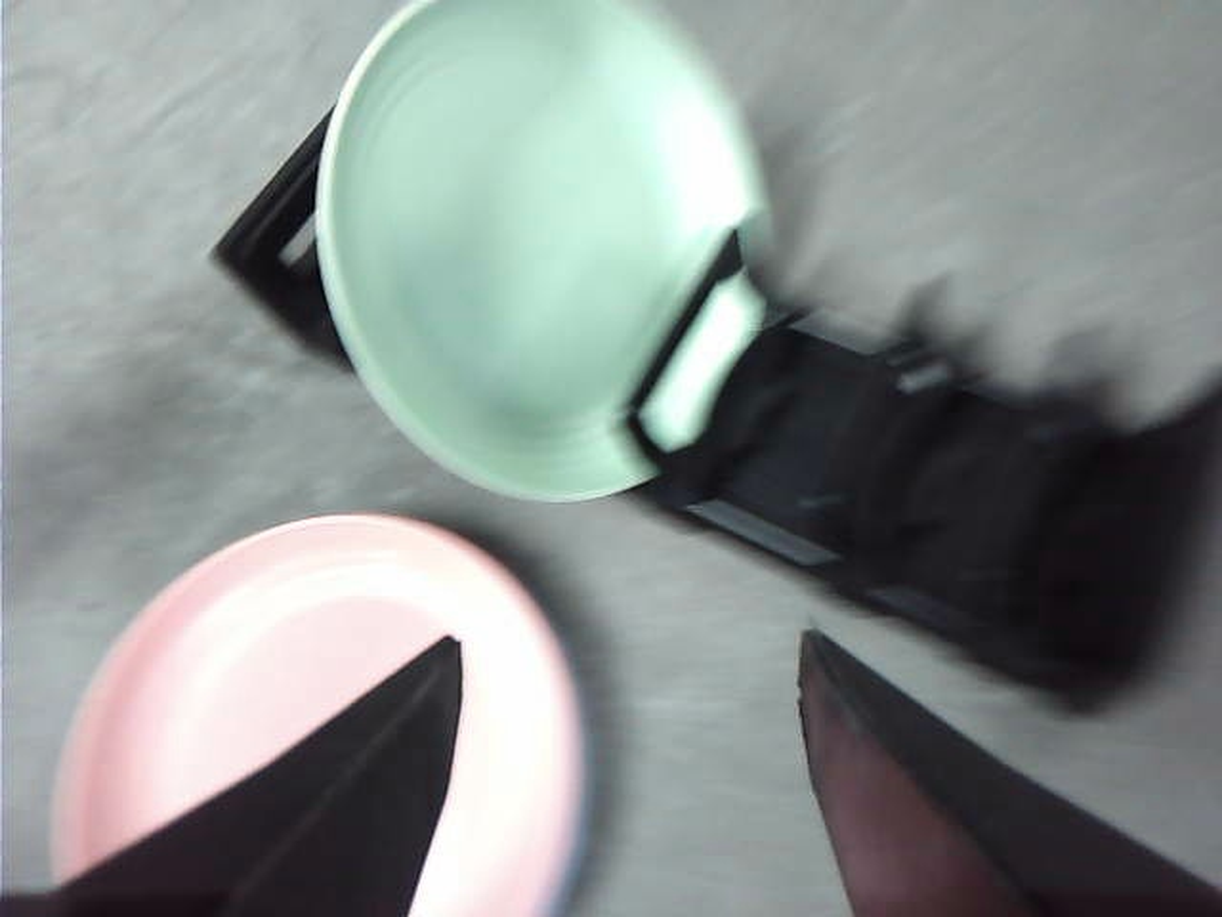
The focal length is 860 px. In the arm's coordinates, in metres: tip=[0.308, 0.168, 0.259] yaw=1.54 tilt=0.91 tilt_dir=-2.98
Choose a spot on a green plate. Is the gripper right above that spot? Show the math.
Green plate: pixel (518, 230)
Where the gripper would land: (772, 840)
Offset right in the image ~ -0.076 m
Offset up in the image ~ 0.217 m
Image right, in the arm's axes = (cos(yaw), sin(yaw)) = (cos(1.54), sin(1.54)) = (0.031, 1.000)
Image up, in the arm's axes = (-sin(yaw), cos(yaw)) = (-1.000, 0.031)
Move = offset right * image right + offset up * image up = -0.076 * (0.031, 1.000) + 0.217 * (-1.000, 0.031) = (-0.219, -0.069) m
Goal = tip + move = (0.308, 0.168) + (-0.219, -0.069) = (0.089, 0.099) m
Distance to move = sqrt((-0.219)**2 + (-0.069)**2) = 0.230 m
Lined up (within 0.02 m)? 0.230 >= 0.02, so no
